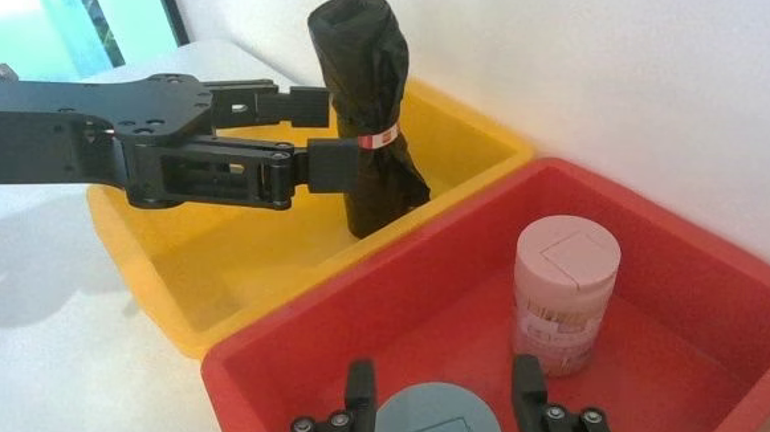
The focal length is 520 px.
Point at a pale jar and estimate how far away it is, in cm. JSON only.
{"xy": [566, 294], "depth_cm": 24.0}
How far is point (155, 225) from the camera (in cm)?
36.4
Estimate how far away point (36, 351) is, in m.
0.329
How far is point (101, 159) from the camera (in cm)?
18.0
